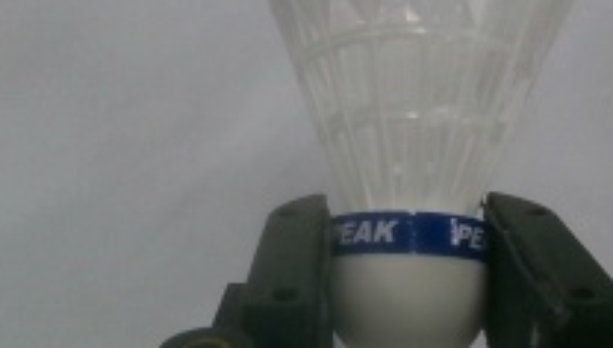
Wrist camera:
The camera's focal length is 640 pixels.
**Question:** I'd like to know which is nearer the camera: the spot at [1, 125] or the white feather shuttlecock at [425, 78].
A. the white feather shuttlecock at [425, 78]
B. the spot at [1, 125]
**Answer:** A.

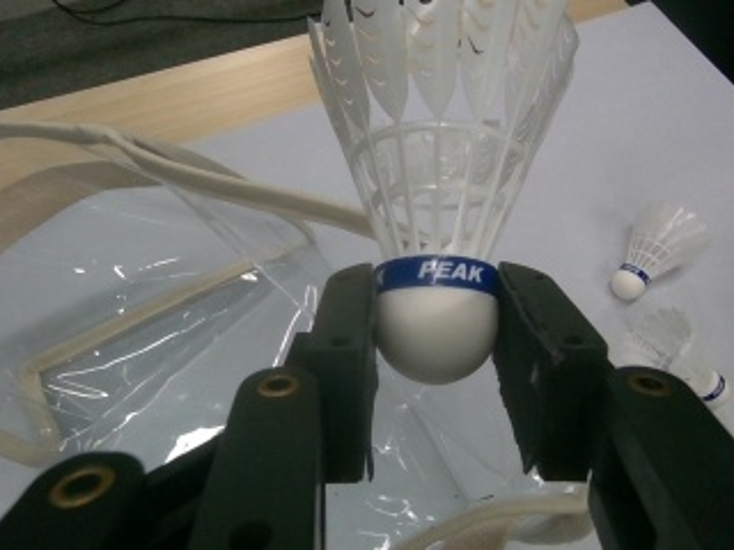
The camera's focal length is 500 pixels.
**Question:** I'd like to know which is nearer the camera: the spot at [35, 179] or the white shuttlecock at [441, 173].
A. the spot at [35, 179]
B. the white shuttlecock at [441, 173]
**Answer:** B.

